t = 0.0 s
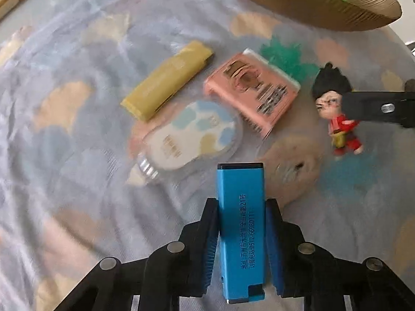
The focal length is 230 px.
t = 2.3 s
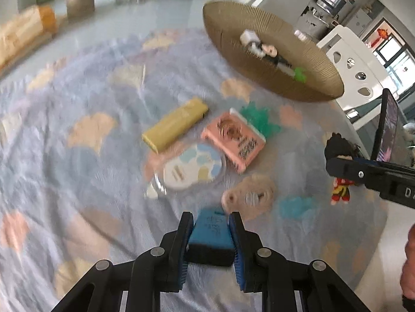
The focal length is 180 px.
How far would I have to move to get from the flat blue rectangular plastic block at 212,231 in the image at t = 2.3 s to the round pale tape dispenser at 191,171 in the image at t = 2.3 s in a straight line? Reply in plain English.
67 mm
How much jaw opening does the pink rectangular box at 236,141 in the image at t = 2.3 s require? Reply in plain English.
About 57 mm.
